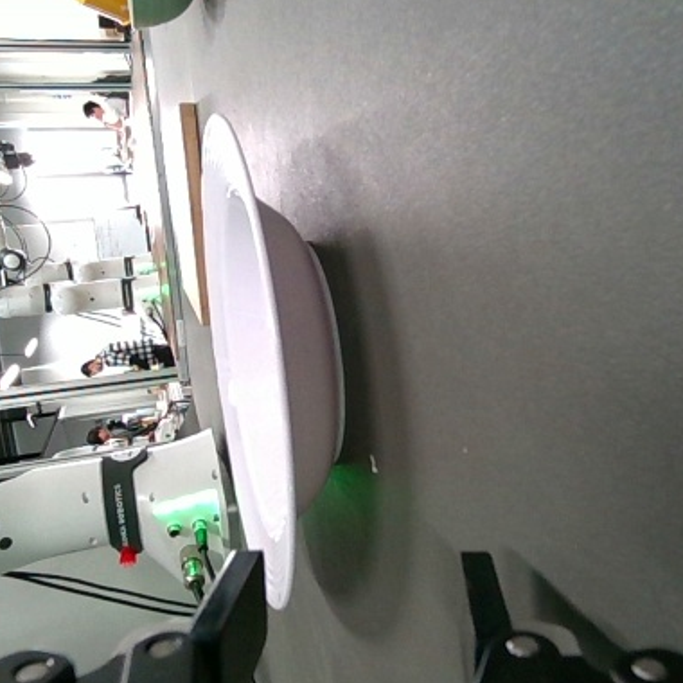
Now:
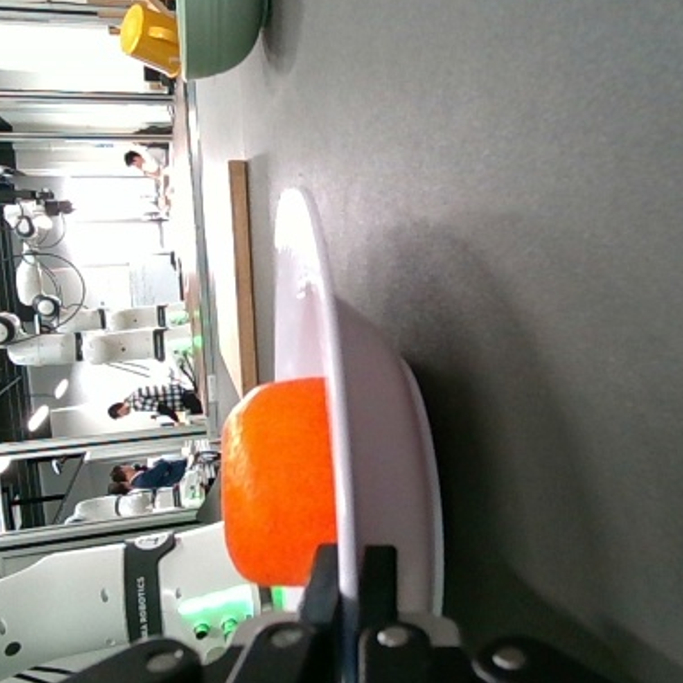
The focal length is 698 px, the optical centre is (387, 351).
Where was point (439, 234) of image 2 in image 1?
[313, 139]
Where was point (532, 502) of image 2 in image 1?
[363, 307]
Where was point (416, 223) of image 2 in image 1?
[302, 134]
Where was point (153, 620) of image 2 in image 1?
[130, 522]
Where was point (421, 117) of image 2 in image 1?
[300, 54]
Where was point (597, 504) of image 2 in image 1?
[387, 291]
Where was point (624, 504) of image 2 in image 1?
[396, 285]
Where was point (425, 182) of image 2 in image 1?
[305, 102]
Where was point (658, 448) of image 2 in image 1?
[405, 243]
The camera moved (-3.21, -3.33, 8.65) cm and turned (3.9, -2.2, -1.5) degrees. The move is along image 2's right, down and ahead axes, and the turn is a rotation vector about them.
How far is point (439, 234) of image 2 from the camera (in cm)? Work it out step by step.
In image 1: (313, 139)
Lens distortion: small
With the camera's turn undone = (313, 139) rotated by (-3.9, 2.2, 1.5) degrees = (346, 189)
Shift in x = 346 - 439 = -93 px
Pixels from centre = 346 - 387 = -41 px
Depth = (focal length · move right - pixels from centre · move ahead) / shift = (698 · (-3.21) - (-41) · 8.65) / (-93) = (-2240.58 - (-354.65)) / (-93) = -1885.93 / (-93) = 20.3 cm
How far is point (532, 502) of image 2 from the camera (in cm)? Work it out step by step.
In image 1: (363, 307)
Lens distortion: small
With the camera's turn undone = (363, 307) rotated by (-3.9, 2.2, 1.5) degrees = (390, 354)
Shift in y = 354 - 502 = -148 px
Pixels from centre = 354 - 351 = 3 px
Depth = (focal length · move down - pixels from centre · move ahead) / shift = (698 · (-3.33) - 3 · 8.65) / (-148) = (-2324.34 - 25.95) / (-148) = -2350.29 / (-148) = 15.9 cm
